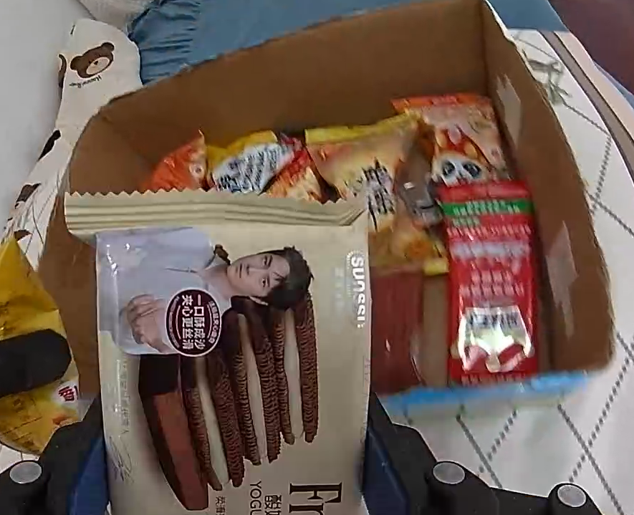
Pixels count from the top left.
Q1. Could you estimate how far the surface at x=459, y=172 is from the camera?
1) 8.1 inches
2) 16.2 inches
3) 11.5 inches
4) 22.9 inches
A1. 3) 11.5 inches

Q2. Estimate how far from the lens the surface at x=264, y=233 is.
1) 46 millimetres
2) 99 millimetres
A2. 2) 99 millimetres

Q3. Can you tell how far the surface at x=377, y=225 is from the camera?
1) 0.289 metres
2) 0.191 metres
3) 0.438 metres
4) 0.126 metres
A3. 1) 0.289 metres

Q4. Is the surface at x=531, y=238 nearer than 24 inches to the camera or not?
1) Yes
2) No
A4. 1) Yes

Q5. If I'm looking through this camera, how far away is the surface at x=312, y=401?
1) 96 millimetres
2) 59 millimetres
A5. 1) 96 millimetres

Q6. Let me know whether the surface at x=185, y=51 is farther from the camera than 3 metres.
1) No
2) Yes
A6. 1) No

